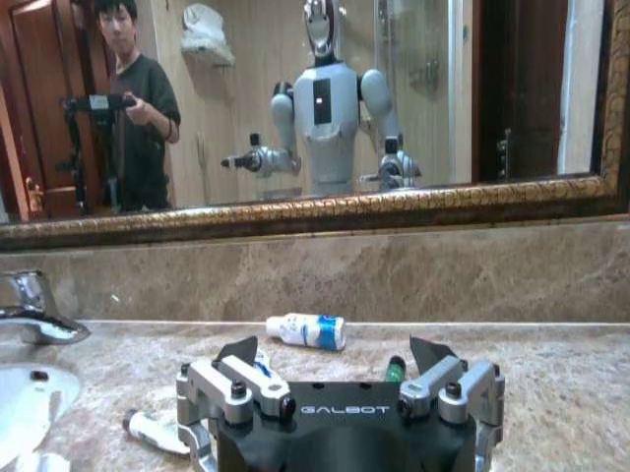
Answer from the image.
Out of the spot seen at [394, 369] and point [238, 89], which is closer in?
The spot seen at [394, 369] is closer to the camera.
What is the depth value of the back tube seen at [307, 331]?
The depth is 527 millimetres.
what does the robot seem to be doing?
probably picking up or tidying things on the counter
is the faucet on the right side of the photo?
no, it's on the left
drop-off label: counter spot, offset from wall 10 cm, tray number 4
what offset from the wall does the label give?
10 cm
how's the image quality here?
it's a bit soft and grainy, but the main things are easy to make out.
